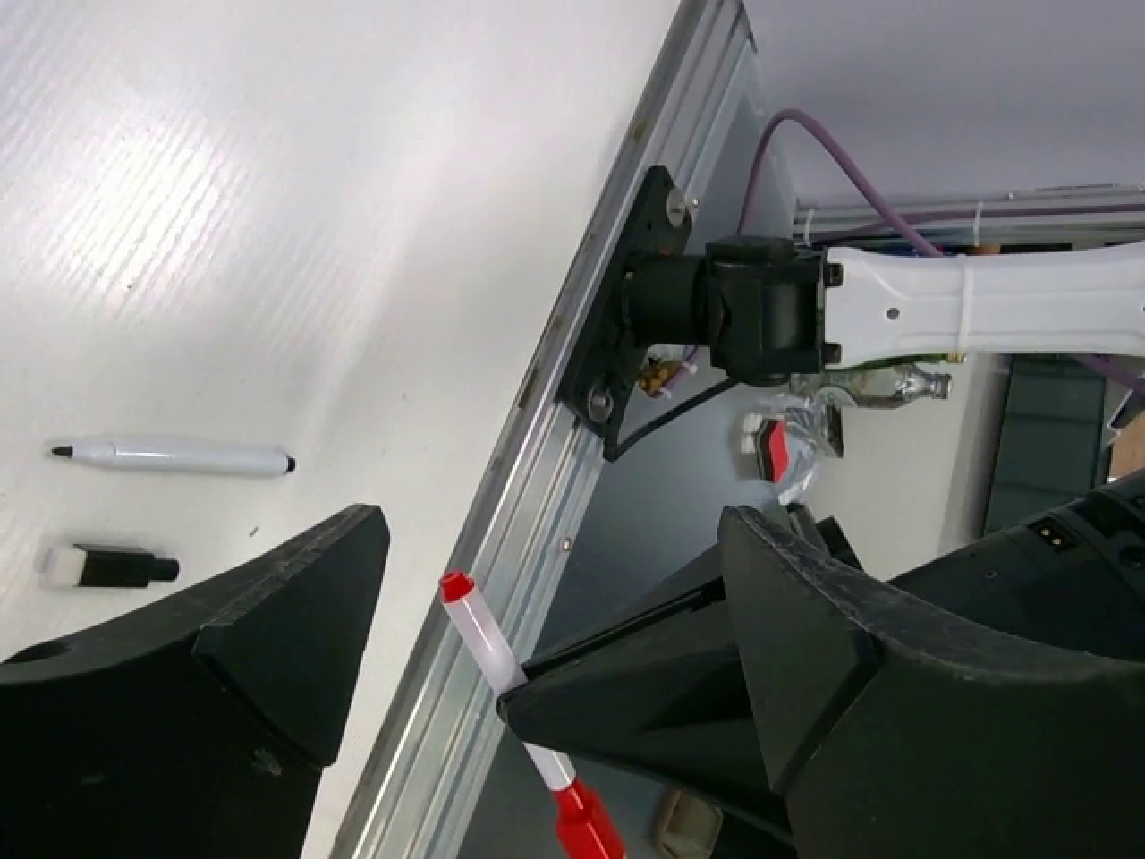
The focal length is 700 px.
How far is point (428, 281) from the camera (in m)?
0.352
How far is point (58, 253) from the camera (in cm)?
22.0
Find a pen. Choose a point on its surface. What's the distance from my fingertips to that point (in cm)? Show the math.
Where the fingertips would meet: pixel (550, 515), depth ≈ 14.9 cm
Pen: pixel (126, 451), depth ≈ 24.3 cm
Ahead = object depth − fingertip depth = 24.3 − 14.9 = 9.4 cm
Right of the fingertips ≈ -15.2 cm
Down from the fingertips ≈ -1.2 cm
Total distance = √(ahead² + right² + down²) = √(9.4² + (-15.2)² + (-1.2)²) = 17.9 cm
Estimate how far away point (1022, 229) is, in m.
0.650
